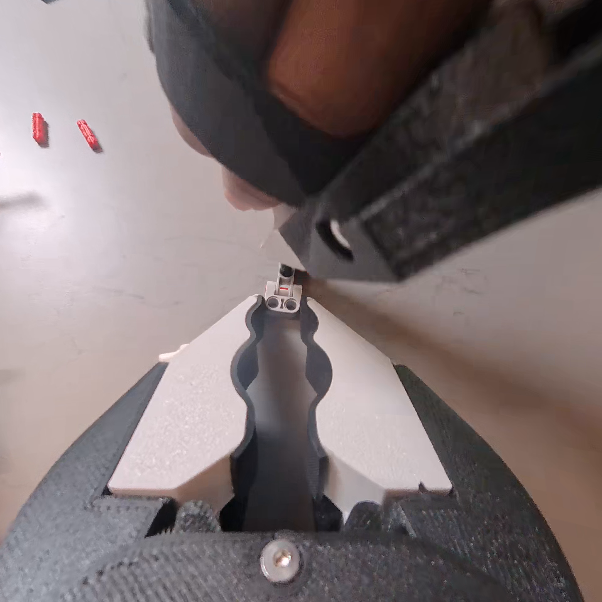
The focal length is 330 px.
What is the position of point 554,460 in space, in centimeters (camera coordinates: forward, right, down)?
(15.4, 11.6, 7.5)

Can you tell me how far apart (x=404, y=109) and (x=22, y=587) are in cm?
8.2

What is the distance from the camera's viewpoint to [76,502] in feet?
0.182

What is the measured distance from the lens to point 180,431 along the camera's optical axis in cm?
7.1

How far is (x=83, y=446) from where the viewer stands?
66 millimetres

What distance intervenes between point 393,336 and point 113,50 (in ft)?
0.714

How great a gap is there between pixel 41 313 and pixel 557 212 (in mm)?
278

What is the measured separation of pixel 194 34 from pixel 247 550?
0.074 metres

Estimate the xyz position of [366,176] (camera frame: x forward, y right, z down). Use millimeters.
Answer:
(41, 7, -14)

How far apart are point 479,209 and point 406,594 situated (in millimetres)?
51

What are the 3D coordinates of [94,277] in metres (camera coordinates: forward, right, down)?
(0.144, -0.092, -0.009)

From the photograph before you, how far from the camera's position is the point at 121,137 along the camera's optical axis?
17.5 centimetres

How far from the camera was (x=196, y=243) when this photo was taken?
161 mm

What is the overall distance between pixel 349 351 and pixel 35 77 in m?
0.215

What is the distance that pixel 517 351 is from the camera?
173 millimetres

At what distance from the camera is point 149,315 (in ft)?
0.468

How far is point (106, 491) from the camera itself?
0.190ft

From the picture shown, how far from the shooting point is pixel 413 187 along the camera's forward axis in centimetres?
3.6
